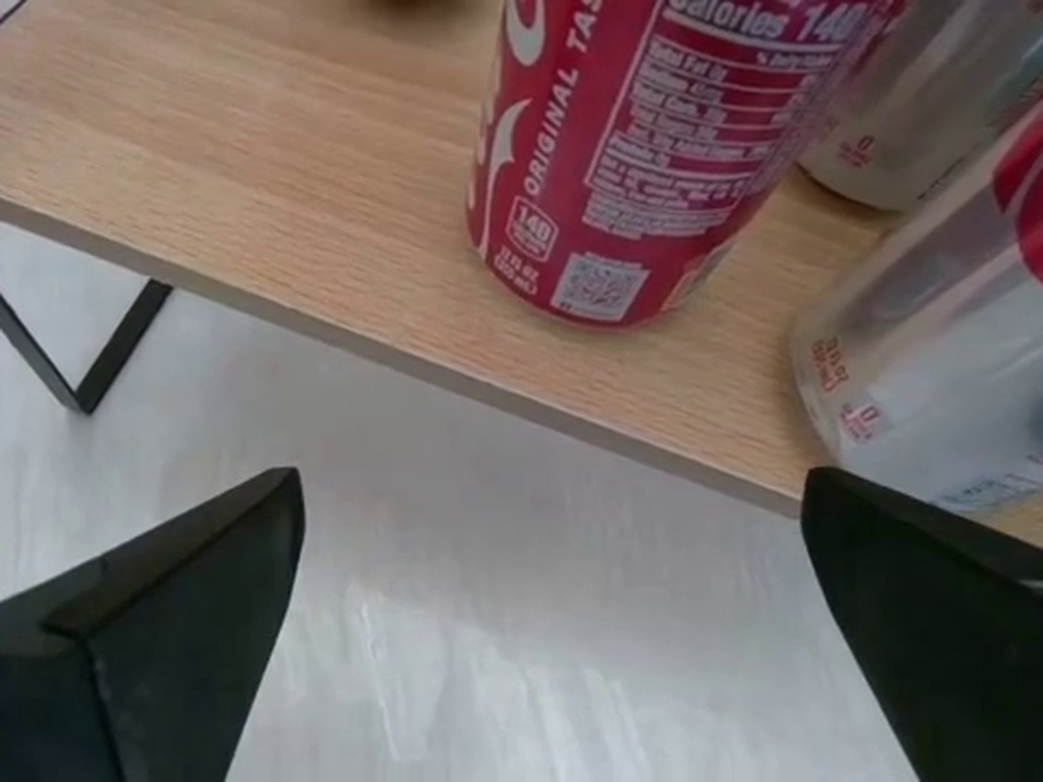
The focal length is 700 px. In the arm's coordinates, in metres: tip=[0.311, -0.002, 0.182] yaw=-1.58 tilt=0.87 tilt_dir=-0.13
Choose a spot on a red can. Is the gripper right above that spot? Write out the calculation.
Red can: at (661, 94)
Where the gripper would land: (448, 669)
Error right in the image ≈ 0.012 m
Error up in the image ≈ 0.062 m
Image right, in the arm's axes = (cos(yaw), sin(yaw)) = (cos(-1.58), sin(-1.58)) = (-0.009, -1.000)
Image up, in the arm's axes = (-sin(yaw), cos(yaw)) = (1.000, -0.009)
Move = error right × image right + error up × image up = 0.012 × (-0.009, -1.000) + 0.062 × (1.000, -0.009) = (0.062, -0.013) m
New position = tip + move = (0.311, -0.002) + (0.062, -0.013) = (0.373, -0.015) m
Length of the move = √(0.062² + (-0.013)²) = 0.063 m
Lined up (within 0.02 m)? 0.063 ≥ 0.02, so no
